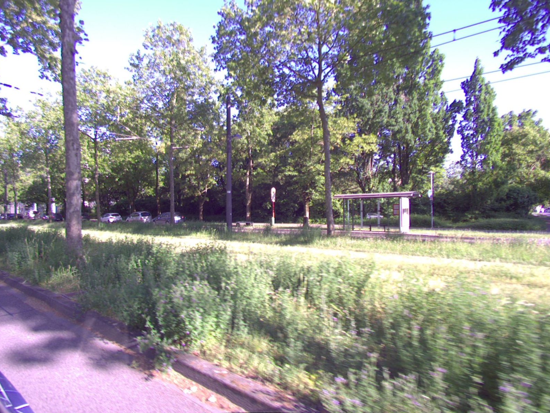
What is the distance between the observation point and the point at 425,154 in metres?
35.8

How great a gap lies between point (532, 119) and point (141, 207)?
58.5 metres

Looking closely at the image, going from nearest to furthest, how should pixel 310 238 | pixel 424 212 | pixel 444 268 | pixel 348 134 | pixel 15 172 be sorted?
pixel 444 268 < pixel 310 238 < pixel 348 134 < pixel 424 212 < pixel 15 172

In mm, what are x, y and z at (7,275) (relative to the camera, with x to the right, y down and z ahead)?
(-5816, 1453, 7296)

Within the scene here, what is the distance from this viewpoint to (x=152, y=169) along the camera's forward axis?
135 feet

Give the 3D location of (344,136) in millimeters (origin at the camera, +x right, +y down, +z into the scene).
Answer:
(5880, -5707, 29166)

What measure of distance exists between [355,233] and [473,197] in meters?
20.9

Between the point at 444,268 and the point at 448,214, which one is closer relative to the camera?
the point at 444,268

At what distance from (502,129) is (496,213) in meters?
7.14

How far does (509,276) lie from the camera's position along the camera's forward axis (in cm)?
682

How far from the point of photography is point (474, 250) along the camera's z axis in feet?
34.7

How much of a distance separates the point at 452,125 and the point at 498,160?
5.05 metres

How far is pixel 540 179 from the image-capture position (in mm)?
34766

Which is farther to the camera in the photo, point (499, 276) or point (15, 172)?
point (15, 172)

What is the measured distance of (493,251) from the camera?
10.3 metres

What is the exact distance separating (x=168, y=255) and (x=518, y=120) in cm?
4824

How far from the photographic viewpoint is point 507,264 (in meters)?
8.70

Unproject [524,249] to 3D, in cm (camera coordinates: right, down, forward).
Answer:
(727, 121, 1021)

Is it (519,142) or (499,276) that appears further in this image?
(519,142)

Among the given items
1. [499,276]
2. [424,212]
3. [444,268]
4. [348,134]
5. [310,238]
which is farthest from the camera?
[424,212]

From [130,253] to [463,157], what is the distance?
103 feet

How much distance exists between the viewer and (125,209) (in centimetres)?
6266

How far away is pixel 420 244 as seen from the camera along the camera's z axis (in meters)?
12.5
